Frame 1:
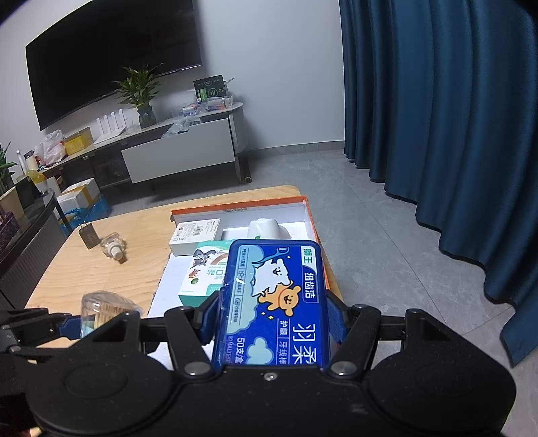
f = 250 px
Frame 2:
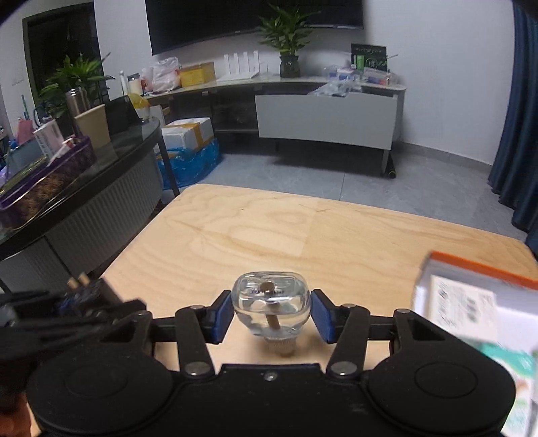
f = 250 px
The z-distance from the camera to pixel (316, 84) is 99.6 centimeters.
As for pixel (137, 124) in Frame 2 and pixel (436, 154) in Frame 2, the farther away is pixel (436, 154) in Frame 2.
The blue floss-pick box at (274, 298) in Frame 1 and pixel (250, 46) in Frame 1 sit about 173.9 centimeters from each other.
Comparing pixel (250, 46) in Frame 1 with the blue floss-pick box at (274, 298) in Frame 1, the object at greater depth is pixel (250, 46) in Frame 1.
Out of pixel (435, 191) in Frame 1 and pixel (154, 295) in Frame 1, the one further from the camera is pixel (435, 191) in Frame 1.
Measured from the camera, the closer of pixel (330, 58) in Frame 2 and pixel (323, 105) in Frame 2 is pixel (323, 105) in Frame 2.
